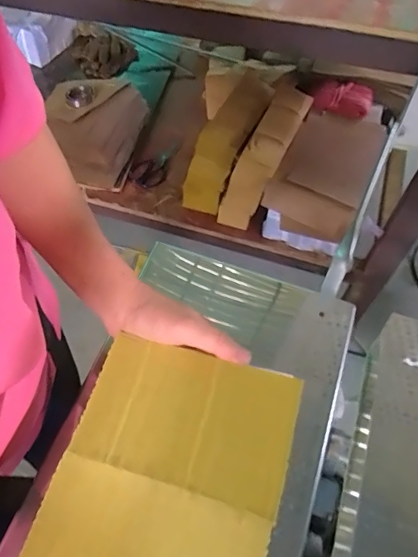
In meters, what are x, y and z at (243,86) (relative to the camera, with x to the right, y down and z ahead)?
(0.072, -0.432, 1.046)

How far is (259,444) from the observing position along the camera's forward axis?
363mm

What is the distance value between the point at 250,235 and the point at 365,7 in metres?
0.518

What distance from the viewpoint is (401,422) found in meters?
0.995

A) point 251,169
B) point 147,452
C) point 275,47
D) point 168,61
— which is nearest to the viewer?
point 147,452

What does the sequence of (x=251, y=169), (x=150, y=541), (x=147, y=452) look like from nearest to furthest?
1. (x=150, y=541)
2. (x=147, y=452)
3. (x=251, y=169)

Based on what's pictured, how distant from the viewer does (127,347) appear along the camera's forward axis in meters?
0.398

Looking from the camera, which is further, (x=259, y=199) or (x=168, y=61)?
(x=168, y=61)

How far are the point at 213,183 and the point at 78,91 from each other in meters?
0.454

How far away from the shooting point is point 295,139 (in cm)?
105.3

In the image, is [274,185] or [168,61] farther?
[168,61]

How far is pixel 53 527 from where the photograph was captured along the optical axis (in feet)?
1.052

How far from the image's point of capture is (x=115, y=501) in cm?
33.3

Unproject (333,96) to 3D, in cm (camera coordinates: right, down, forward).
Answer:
(28.0, -42.1, 111.2)

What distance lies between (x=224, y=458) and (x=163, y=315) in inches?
4.73

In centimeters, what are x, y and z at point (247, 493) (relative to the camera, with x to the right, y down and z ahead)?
(2.6, 15.7, 34.6)

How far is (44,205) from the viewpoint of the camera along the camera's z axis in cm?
36.9

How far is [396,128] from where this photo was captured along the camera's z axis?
1.927 feet

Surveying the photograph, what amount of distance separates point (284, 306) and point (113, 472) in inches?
21.47

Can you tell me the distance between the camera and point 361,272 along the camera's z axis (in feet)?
3.598

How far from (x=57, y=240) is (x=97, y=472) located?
0.189m

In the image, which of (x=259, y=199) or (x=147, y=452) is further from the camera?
(x=259, y=199)

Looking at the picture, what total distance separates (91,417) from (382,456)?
813mm
